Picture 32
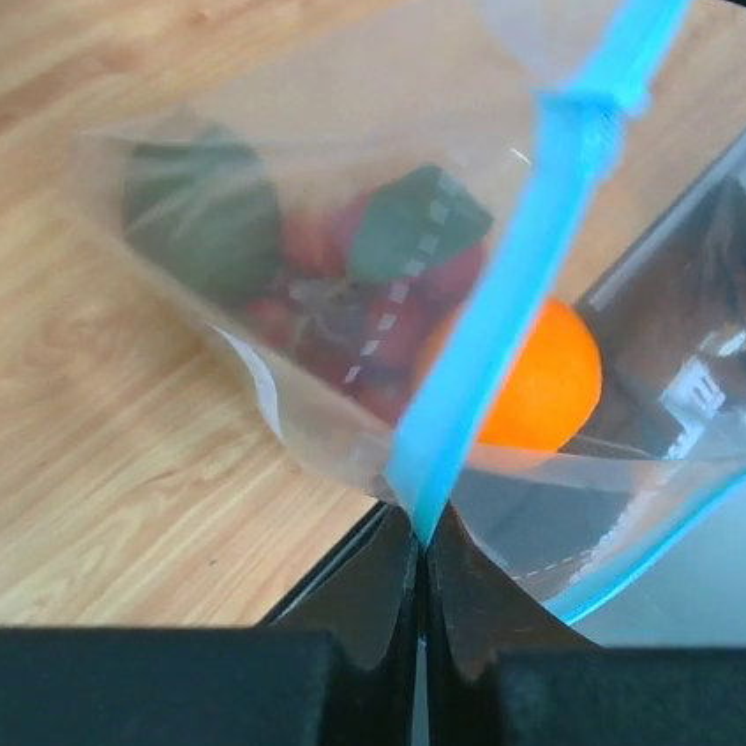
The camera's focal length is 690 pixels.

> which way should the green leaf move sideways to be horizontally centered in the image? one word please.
Right.
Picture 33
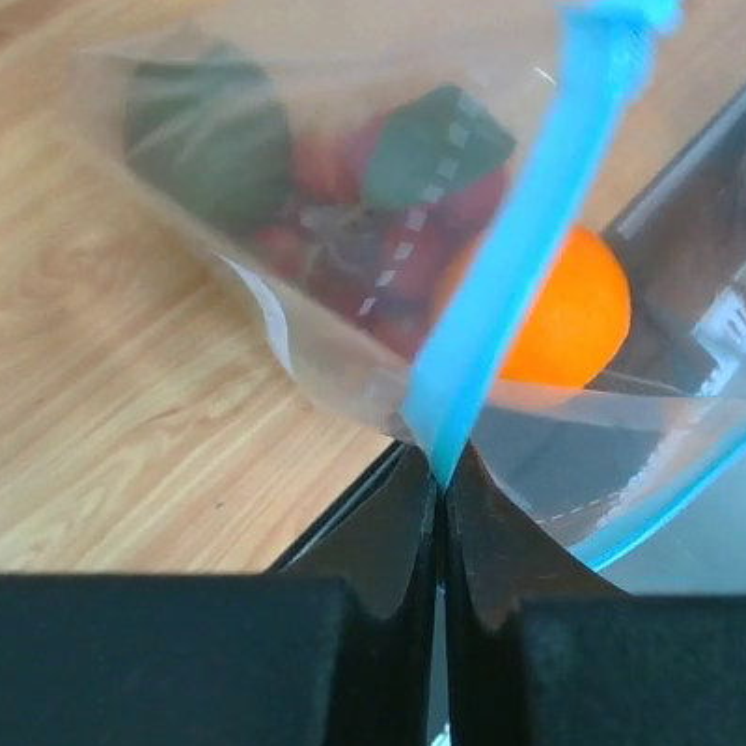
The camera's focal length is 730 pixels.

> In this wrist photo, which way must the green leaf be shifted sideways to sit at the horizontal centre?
Right.
